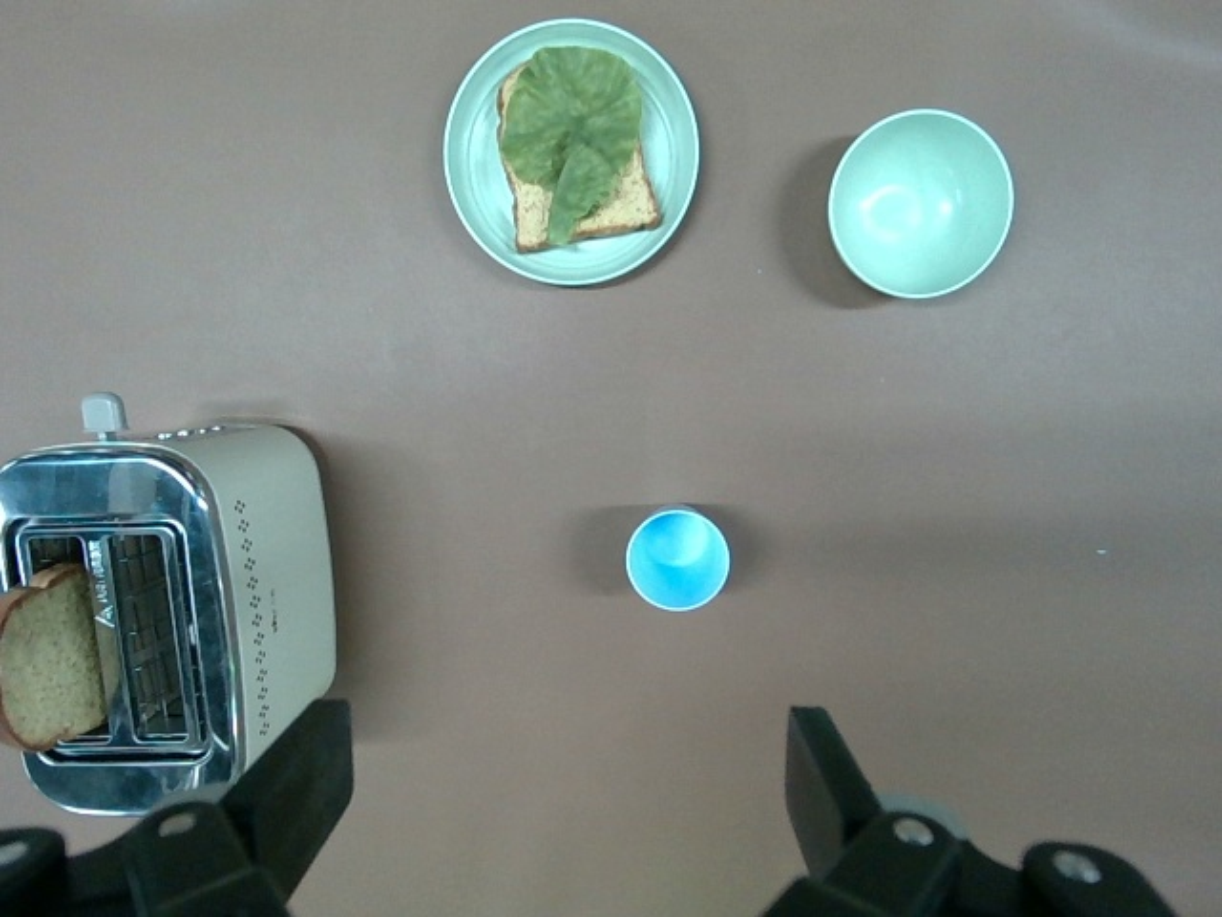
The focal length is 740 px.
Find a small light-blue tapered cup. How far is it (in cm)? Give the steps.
Location: (676, 549)
Edge pixels: (642, 597), (714, 525)
Size in the image = sqrt((714 - 642)^2 + (597 - 525)^2) = 102 px
Physical size ≈ 8.1 cm
Depth = focal length * physical size / size in the image = 740 * 8.1 / 102 = 58.8 cm
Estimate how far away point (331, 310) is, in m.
0.617
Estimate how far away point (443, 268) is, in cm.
61.1
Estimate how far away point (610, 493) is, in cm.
63.3
